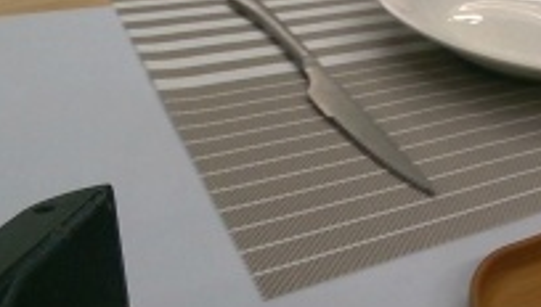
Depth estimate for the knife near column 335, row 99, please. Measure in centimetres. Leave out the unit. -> 31.5
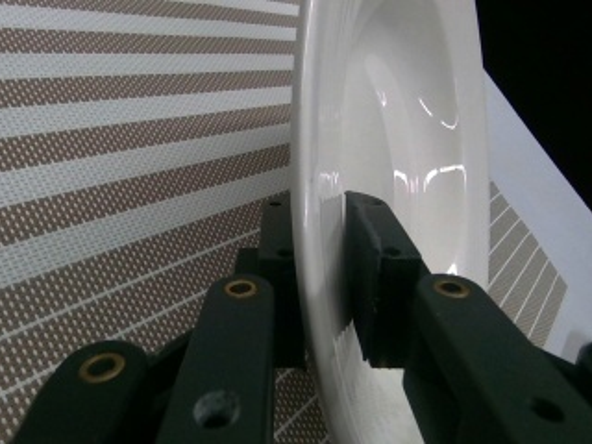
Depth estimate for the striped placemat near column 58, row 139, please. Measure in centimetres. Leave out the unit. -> 13.0
